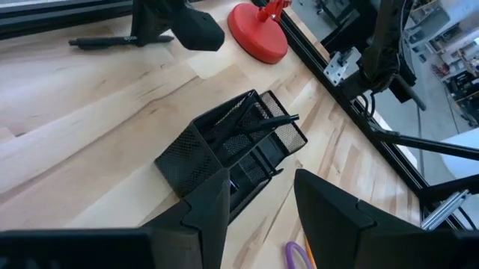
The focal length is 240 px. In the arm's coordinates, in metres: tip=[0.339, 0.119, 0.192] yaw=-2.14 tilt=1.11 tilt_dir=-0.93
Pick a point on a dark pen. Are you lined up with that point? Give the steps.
Dark pen: pixel (276, 122)
Spot straight below the gripper: (140, 252)
Error right in the image: about 0.088 m
Error up in the image: about 0.129 m
Image right, in the arm's axes = (cos(yaw), sin(yaw)) = (cos(-2.14), sin(-2.14)) = (-0.539, -0.842)
Image up, in the arm's axes = (-sin(yaw), cos(yaw)) = (0.842, -0.539)
Move = error right * image right + error up * image up = 0.088 * (-0.539, -0.842) + 0.129 * (0.842, -0.539) = (0.061, -0.144) m
Goal = tip + move = (0.339, 0.119) + (0.061, -0.144) = (0.400, -0.025) m
Length of the move = sqrt(0.061^2 + (-0.144)^2) = 0.156 m
Lined up (within 0.02 m)? 0.156 >= 0.02, so no
